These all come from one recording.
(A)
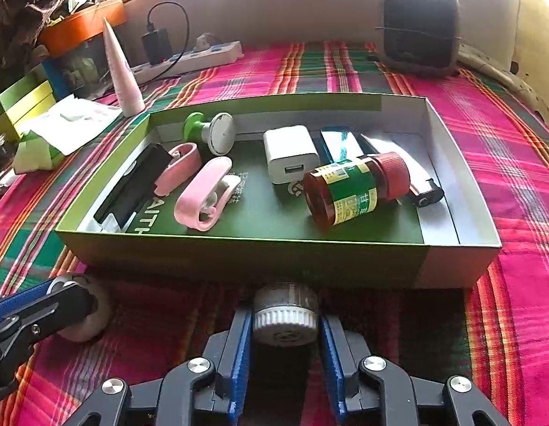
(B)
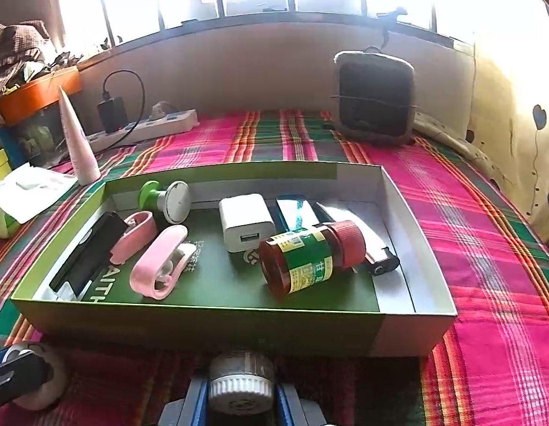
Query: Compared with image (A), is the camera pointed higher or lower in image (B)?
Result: Higher.
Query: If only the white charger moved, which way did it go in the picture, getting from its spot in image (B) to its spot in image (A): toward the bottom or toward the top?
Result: Toward the top.
